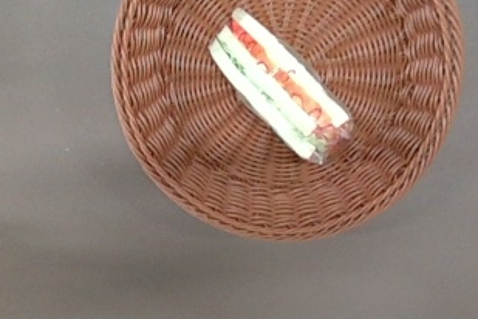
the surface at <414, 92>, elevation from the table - 0.026 m
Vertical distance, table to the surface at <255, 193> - 0.022 m
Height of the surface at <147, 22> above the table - 0.035 m
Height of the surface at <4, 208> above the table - 0.000 m
